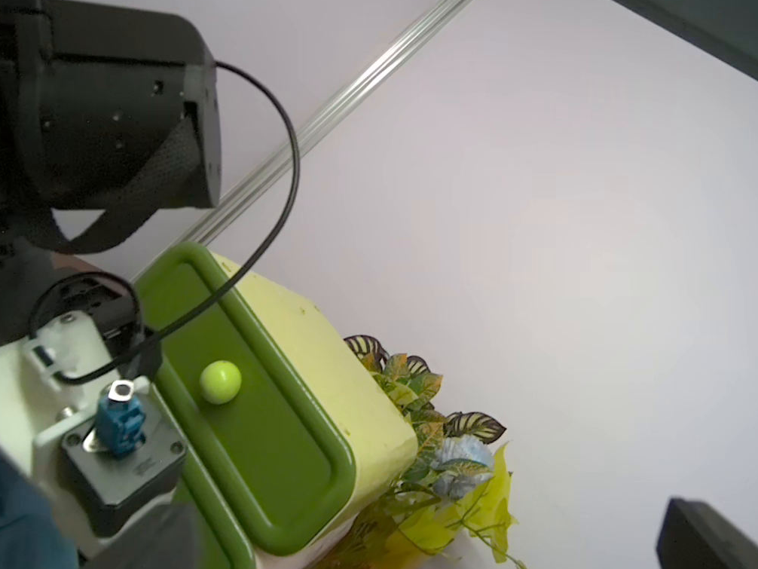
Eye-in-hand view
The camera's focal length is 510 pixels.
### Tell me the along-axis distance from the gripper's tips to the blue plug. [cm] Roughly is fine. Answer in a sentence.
It's 8 cm.

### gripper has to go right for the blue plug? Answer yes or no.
No.

